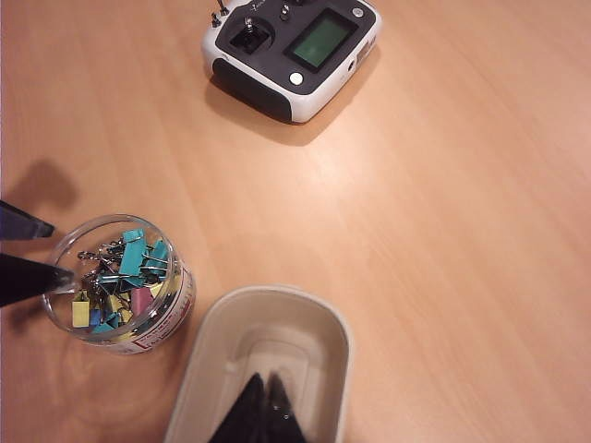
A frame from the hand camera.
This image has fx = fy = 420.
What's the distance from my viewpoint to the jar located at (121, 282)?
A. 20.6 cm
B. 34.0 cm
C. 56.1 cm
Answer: B
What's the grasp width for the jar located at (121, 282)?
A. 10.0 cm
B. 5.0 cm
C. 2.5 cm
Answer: A
